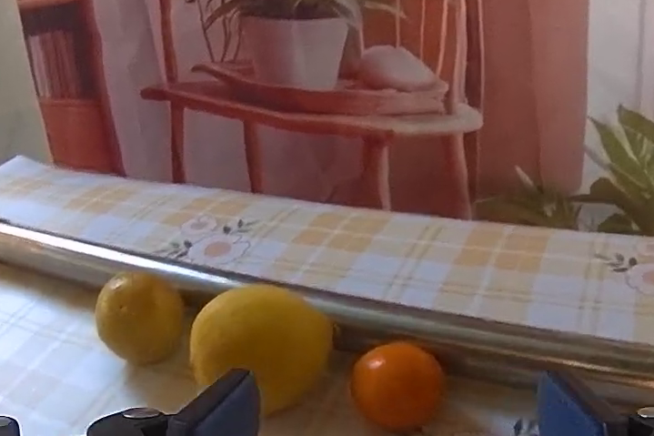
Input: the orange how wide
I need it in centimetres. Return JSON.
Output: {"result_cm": 4.0}
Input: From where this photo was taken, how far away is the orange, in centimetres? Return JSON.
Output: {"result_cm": 26.9}
